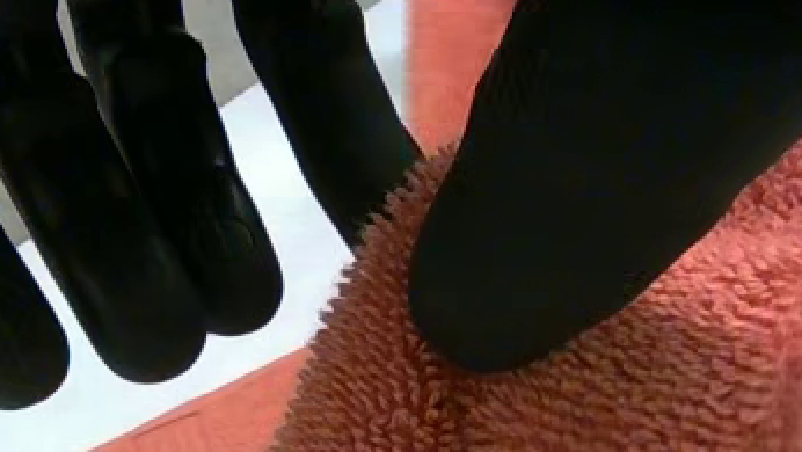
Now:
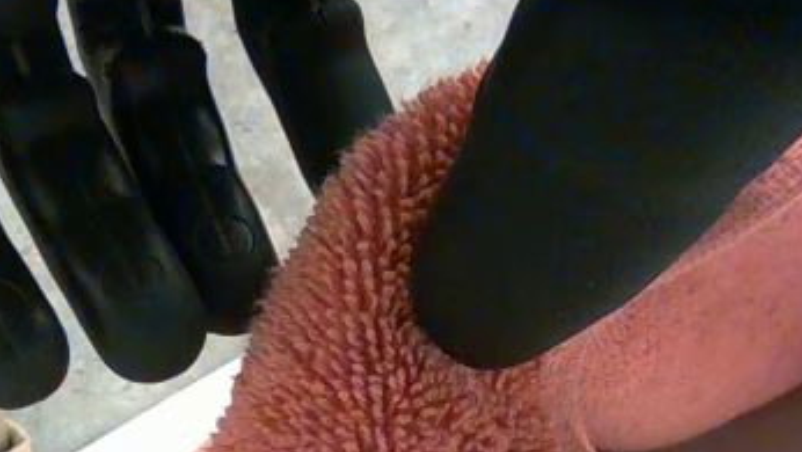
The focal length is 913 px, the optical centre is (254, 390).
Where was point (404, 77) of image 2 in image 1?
hidden
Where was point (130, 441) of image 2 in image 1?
out of view
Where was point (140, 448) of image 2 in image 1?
out of view
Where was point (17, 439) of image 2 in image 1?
out of view
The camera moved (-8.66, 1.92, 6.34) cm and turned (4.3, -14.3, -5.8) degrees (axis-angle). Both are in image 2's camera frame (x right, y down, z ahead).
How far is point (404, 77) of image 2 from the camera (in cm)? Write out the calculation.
Match in image 1: hidden, so can't triangulate
Depth ≈ 71.0 cm
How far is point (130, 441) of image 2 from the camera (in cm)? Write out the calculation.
Match in image 1: out of view, so can't triangulate
Depth ≈ 62.6 cm
